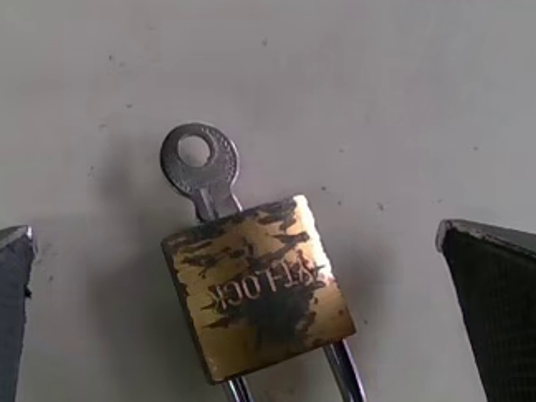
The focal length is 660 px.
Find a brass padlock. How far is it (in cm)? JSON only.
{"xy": [263, 303], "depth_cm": 9.6}
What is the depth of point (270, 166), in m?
0.116
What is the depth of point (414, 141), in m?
0.122
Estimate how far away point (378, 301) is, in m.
0.110
